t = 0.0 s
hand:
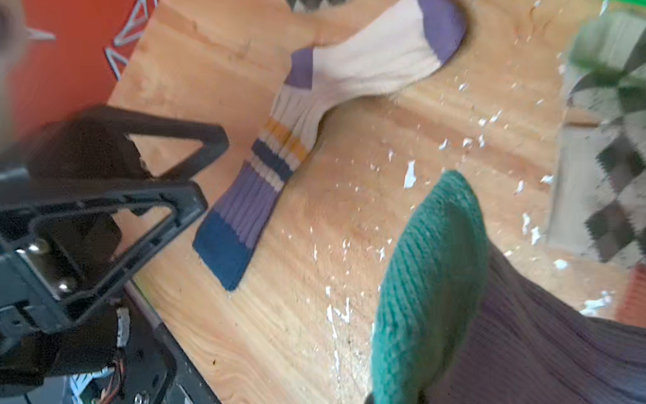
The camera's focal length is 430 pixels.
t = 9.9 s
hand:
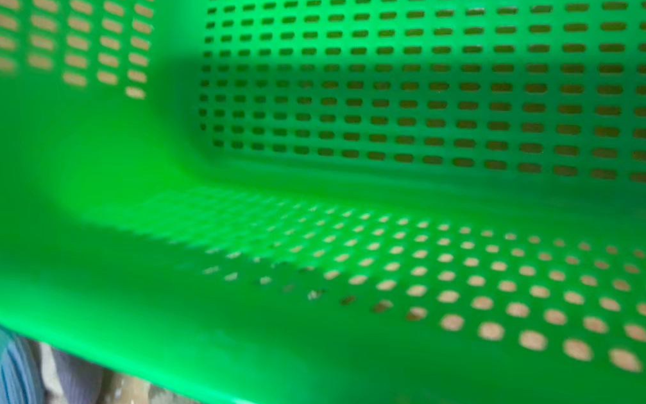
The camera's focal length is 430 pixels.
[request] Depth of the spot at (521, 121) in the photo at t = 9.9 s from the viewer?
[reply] From the look of it, the spot at (521, 121) in the photo at t = 9.9 s is 14.3 cm from the camera.
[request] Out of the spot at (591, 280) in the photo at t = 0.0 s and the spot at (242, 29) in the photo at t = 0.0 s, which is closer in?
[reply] In the comparison between the spot at (591, 280) in the photo at t = 0.0 s and the spot at (242, 29) in the photo at t = 0.0 s, the closer to the camera is the spot at (591, 280) in the photo at t = 0.0 s.
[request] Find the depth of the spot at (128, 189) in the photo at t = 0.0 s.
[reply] The estimated depth of the spot at (128, 189) in the photo at t = 0.0 s from the camera is 22.2 cm.
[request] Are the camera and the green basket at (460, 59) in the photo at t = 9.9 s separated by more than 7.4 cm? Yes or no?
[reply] Yes.
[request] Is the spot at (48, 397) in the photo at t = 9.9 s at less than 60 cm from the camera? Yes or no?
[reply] Yes.
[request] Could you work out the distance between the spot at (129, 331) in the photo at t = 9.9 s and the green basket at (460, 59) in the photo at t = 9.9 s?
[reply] The real-world distance between the spot at (129, 331) in the photo at t = 9.9 s and the green basket at (460, 59) in the photo at t = 9.9 s is approximately 12.9 cm.
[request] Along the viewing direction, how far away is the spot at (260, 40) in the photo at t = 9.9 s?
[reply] From the lens, the spot at (260, 40) in the photo at t = 9.9 s is about 20.1 cm away.
